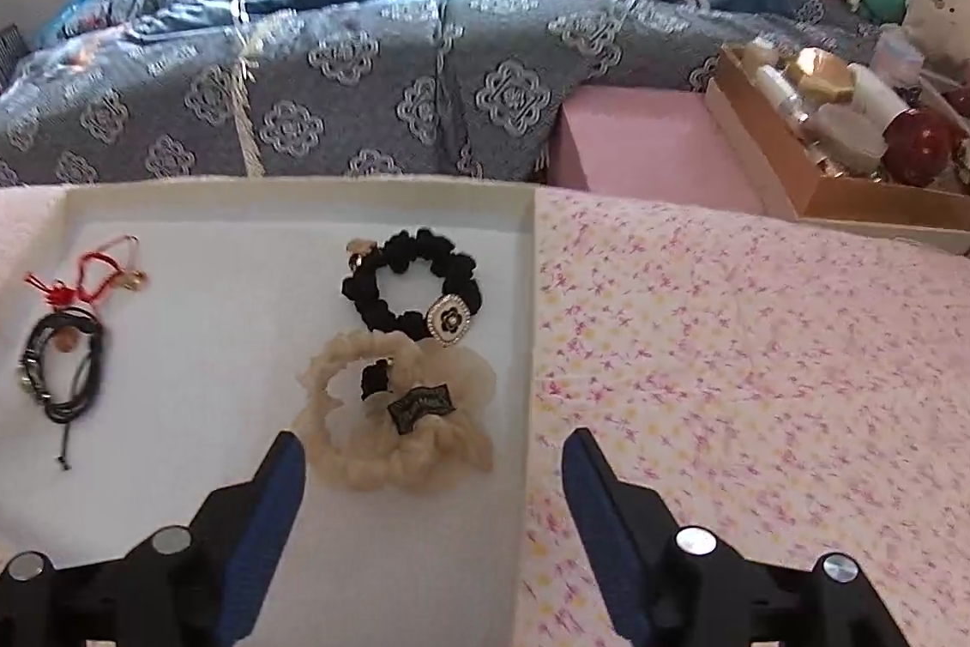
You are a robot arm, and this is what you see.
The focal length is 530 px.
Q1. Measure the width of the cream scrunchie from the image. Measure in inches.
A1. 2.8 in wide.

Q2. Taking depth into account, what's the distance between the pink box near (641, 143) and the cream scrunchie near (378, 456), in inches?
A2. About 16.7 in apart.

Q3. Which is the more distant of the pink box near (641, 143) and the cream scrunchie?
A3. It would be the pink box.

